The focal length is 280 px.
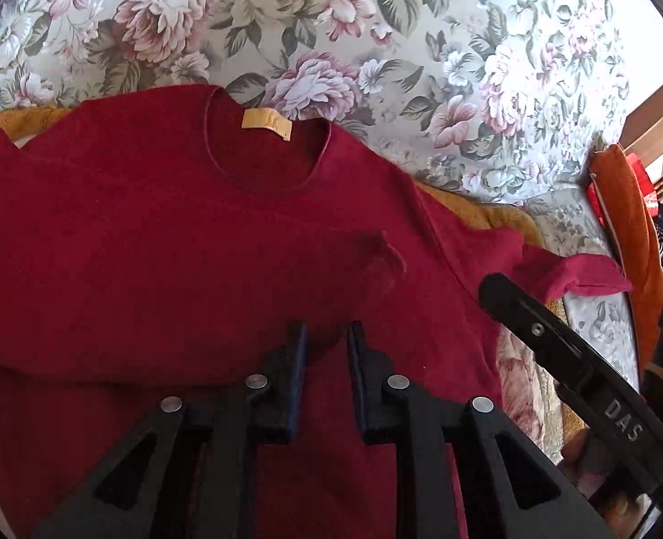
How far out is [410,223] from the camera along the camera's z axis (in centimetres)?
23.6

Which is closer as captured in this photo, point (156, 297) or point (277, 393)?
point (277, 393)

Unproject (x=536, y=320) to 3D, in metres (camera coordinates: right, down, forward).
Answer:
(0.088, 0.022, 0.095)

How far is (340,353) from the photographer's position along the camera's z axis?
14.4 centimetres

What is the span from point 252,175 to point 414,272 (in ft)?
0.457

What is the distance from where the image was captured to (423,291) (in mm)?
200

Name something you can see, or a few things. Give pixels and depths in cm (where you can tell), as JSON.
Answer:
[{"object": "orange cushion", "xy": [632, 221]}, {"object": "dark red sweater", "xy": [171, 240], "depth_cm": 12.9}, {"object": "yellow label", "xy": [266, 124], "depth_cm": 19.9}]

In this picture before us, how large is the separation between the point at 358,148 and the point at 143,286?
217 millimetres

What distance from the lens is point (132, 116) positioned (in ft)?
0.469

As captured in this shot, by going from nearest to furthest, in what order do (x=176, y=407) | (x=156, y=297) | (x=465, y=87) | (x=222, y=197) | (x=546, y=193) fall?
(x=176, y=407) → (x=156, y=297) → (x=222, y=197) → (x=465, y=87) → (x=546, y=193)

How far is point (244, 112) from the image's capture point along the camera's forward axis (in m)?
0.198

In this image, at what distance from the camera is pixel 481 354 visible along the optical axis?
7.75 inches

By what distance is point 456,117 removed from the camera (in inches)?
9.88

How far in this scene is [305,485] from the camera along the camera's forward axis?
0.104m

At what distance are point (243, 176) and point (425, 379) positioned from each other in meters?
0.183

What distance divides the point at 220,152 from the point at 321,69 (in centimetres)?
10.9

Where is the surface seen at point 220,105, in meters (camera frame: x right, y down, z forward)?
(-0.088, -0.131, 0.183)

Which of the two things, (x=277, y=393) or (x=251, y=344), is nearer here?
(x=277, y=393)
